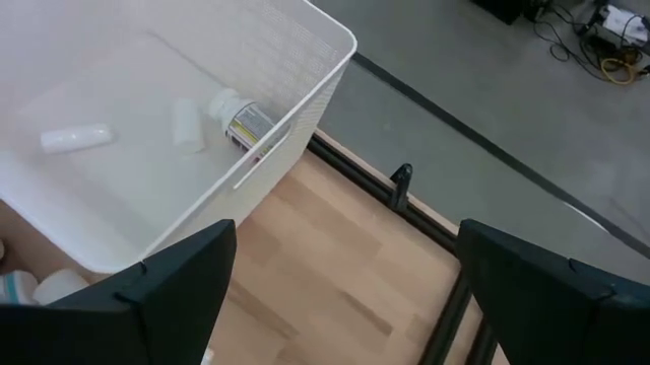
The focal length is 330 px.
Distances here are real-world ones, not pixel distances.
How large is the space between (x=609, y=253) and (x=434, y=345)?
5.959 ft

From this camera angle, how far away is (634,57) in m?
2.351

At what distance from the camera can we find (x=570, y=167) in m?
1.867

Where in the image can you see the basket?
(306,122)

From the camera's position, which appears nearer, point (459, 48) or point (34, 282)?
point (34, 282)

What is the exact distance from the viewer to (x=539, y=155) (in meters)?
1.862

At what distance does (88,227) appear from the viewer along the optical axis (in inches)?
15.72

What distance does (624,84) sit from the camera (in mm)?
2328

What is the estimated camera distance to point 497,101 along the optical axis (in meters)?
1.983

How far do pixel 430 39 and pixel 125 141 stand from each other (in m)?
2.108

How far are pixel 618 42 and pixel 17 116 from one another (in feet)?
10.743

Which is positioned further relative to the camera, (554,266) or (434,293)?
(434,293)

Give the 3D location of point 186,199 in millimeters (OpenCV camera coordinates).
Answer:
(-180, 22, 433)

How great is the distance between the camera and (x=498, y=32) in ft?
7.498

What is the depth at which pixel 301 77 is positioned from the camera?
408mm

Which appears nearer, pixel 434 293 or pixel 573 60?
pixel 434 293

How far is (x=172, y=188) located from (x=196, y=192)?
3.2cm

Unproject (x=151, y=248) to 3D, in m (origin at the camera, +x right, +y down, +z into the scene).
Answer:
(-0.107, 0.042, 0.206)
